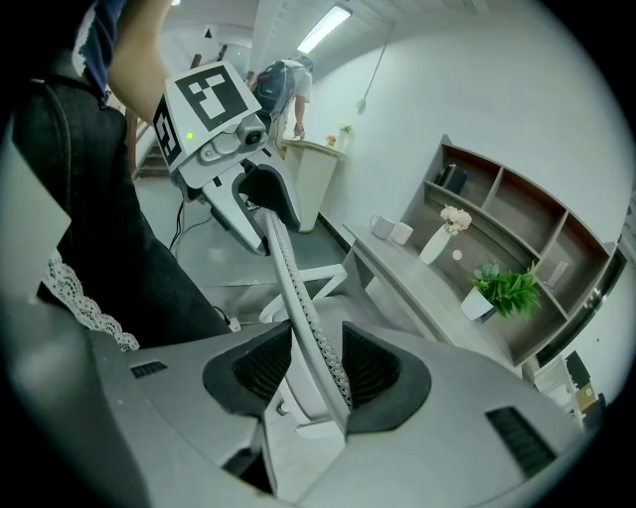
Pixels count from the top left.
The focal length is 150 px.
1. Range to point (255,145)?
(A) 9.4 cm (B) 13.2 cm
B
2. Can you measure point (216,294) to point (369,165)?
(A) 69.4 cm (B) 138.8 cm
B
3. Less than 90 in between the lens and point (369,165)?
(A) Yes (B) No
A
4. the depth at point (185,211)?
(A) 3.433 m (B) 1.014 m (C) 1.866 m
B
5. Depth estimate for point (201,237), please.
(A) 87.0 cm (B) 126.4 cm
A
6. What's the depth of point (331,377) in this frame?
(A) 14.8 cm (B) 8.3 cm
B
